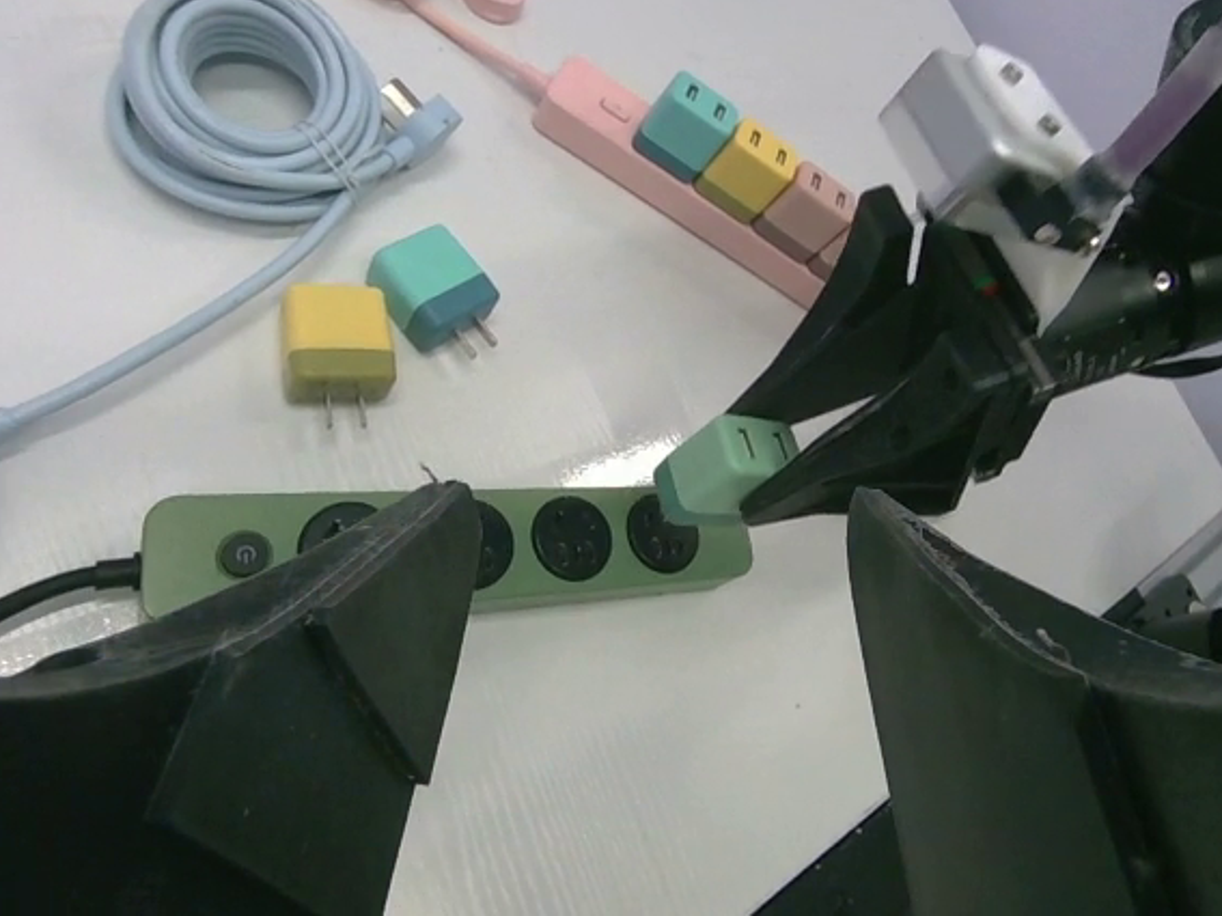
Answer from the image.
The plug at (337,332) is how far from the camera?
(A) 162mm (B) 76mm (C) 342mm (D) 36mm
C
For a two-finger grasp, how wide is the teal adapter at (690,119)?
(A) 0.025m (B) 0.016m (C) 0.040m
C
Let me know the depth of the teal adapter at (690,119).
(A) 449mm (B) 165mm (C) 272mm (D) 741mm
A
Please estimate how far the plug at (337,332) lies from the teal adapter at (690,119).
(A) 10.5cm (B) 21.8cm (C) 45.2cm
B
